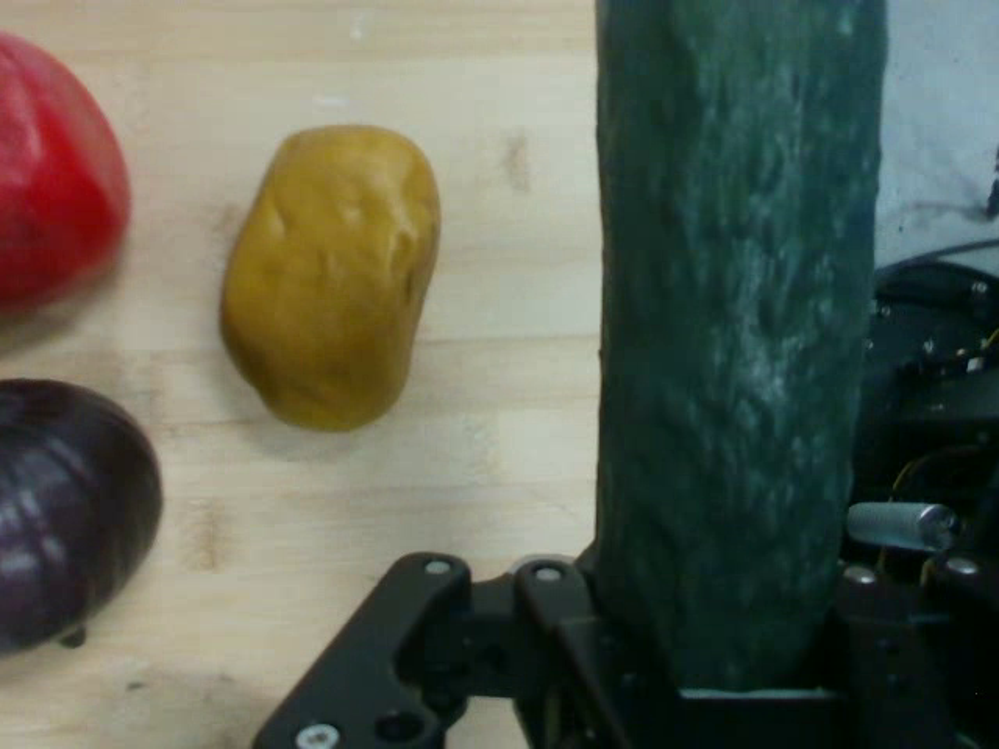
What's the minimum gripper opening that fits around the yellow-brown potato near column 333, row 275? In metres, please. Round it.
0.06

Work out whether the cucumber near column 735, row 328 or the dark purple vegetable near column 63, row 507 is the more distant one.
dark purple vegetable

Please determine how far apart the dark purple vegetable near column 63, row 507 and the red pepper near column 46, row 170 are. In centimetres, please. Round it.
9

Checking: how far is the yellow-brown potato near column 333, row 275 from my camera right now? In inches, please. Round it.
11

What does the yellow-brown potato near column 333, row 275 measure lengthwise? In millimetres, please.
91

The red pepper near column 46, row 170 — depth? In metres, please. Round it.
0.26

